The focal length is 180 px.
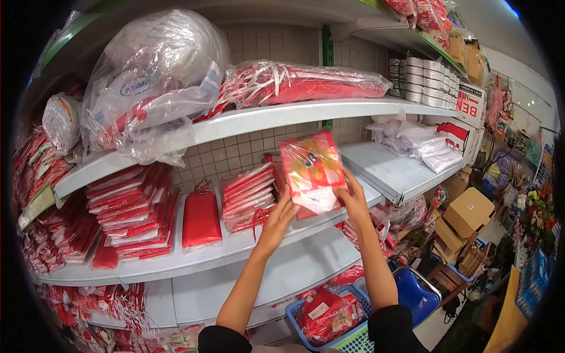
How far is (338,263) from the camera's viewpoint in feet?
2.358

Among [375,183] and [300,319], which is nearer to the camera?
[375,183]

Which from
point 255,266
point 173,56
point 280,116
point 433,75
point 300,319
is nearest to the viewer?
point 173,56

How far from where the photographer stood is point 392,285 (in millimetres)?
311

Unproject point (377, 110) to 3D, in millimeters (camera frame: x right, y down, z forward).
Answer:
(207, -159, 372)

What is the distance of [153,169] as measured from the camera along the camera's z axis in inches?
15.66

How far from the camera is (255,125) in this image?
0.276 m

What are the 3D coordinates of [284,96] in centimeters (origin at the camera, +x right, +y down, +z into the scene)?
(-1.0, -15.3, 31.4)

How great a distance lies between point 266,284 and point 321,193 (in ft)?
1.604

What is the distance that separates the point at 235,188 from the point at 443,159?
0.939 metres

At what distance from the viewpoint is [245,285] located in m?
0.310

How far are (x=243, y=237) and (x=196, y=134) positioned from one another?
0.299 metres

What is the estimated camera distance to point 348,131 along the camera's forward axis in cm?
86.3

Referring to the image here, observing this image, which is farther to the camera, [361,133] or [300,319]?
[361,133]

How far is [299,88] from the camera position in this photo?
0.319 m

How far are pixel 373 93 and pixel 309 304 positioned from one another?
0.943 meters

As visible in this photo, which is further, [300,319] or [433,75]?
[300,319]

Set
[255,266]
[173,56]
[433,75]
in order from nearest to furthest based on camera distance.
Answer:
1. [173,56]
2. [255,266]
3. [433,75]

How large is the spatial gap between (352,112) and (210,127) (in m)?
0.279

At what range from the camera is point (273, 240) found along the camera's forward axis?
33.0 cm

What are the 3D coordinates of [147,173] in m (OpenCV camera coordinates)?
(-0.352, -0.012, 0.345)

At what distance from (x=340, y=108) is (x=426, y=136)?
86.1 centimetres

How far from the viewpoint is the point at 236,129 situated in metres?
0.266
